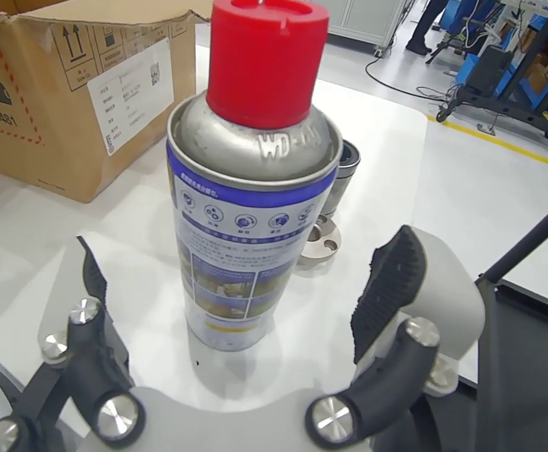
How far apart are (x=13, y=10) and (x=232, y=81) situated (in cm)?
54.0

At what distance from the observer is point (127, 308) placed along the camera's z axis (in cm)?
20.4

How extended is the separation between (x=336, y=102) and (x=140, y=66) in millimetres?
327

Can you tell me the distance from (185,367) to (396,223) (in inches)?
9.66

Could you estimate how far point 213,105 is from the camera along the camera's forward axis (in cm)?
8.9

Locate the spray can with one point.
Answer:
(247, 206)

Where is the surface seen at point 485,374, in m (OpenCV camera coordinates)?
(0.317, 0.223, 0.441)

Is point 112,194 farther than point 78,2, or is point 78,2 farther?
point 112,194

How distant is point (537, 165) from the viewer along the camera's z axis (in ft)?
6.191

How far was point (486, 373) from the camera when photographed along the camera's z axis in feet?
1.452

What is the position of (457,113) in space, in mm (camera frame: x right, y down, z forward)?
(1382, -849, 2242)

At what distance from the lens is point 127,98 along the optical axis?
26.2 centimetres

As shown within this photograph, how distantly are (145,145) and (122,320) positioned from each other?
0.702 ft

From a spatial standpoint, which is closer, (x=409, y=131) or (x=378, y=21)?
(x=409, y=131)

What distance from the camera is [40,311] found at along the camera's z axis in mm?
188

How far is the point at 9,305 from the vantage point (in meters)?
0.185

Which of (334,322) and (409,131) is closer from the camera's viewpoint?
(334,322)

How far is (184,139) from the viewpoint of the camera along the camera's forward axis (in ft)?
0.295
